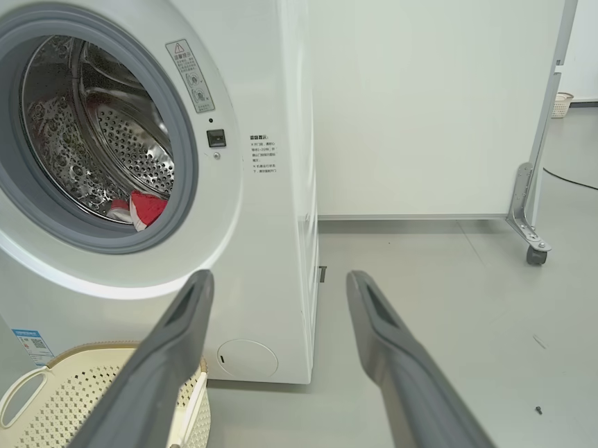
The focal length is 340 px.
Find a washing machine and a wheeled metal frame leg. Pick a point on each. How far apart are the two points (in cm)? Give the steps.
Washing machine: pixel (70, 137), depth ~ 70.1 cm
Wheeled metal frame leg: pixel (535, 257), depth ~ 84.4 cm
Gap across the image ~ 111.0 cm
Depth gap = 84.4 - 70.1 = 14.3 cm
Distance = sqrt(gap across the image**2 + depth gap**2) = sqrt(111.0**2 + 14.3**2) = 111.9 cm
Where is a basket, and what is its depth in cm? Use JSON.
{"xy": [24, 442], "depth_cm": 47.0}
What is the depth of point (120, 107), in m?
0.720
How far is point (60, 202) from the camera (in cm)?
54.4
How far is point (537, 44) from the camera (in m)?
0.713
